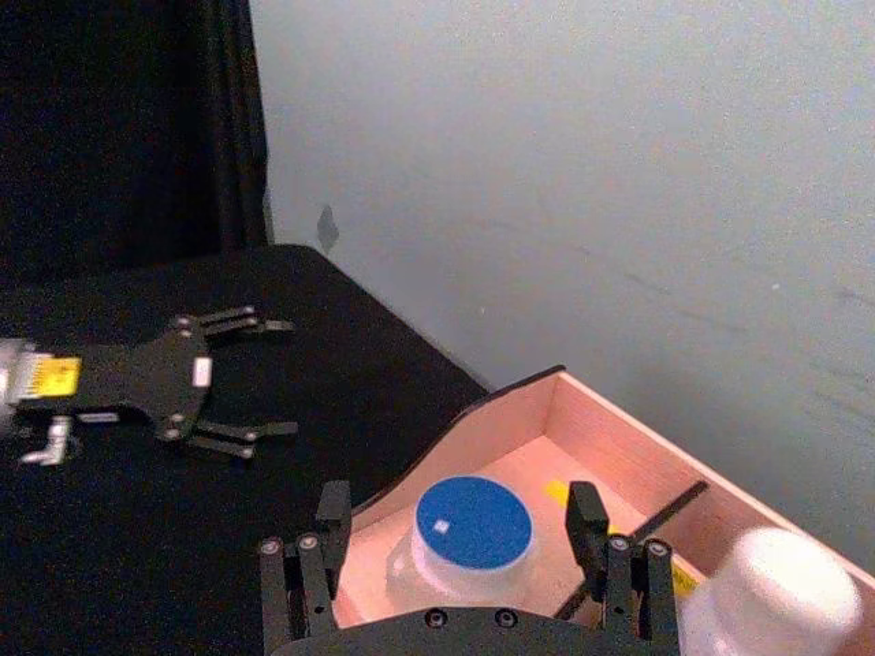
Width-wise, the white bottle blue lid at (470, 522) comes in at 5.0 centimeters.
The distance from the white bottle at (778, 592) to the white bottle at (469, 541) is 10.9 centimeters.
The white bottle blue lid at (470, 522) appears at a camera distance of 23.1 centimeters.
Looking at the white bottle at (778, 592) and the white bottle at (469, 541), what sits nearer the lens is the white bottle at (778, 592).
